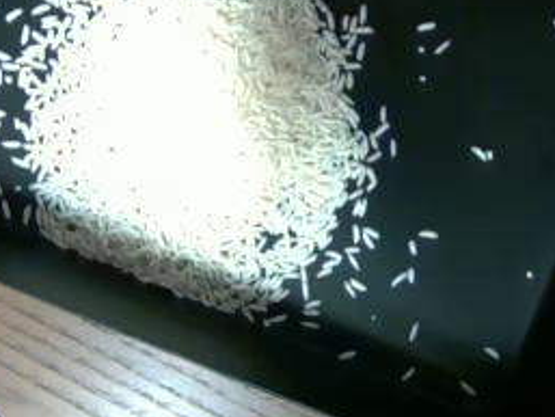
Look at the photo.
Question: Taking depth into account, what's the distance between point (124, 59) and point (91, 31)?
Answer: 0.015 m.

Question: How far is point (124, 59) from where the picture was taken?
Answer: 0.252 m.

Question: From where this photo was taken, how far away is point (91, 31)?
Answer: 0.252 m.

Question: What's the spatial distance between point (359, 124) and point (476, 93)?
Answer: 0.044 m.

